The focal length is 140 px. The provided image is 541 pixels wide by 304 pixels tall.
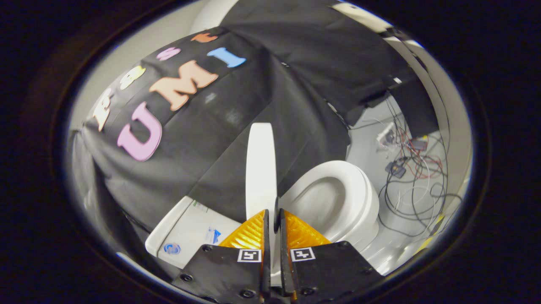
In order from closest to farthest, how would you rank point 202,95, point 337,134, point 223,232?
point 223,232 < point 202,95 < point 337,134

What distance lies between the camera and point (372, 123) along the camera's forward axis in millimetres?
783

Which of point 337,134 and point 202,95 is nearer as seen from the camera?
point 202,95

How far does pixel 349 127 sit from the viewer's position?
1.04m

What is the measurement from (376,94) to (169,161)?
1.41 metres

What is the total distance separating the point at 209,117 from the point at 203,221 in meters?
0.58

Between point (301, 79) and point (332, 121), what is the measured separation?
1.501ft

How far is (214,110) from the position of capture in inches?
26.26

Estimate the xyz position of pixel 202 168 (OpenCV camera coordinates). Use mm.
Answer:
(-360, 63, 646)

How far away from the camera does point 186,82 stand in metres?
0.56

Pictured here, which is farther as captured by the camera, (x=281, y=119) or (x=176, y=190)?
(x=281, y=119)

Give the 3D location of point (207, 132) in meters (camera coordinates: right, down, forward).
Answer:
(-0.340, -0.148, 0.657)

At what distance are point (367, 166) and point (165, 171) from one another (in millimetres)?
1056

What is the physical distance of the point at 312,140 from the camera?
91.8 cm

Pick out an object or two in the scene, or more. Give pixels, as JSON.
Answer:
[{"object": "toilet lid", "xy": [260, 168]}, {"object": "tank", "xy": [186, 236]}]

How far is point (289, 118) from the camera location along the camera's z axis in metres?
0.86

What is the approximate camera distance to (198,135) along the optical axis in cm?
63.6

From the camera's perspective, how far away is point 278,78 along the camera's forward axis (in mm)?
833
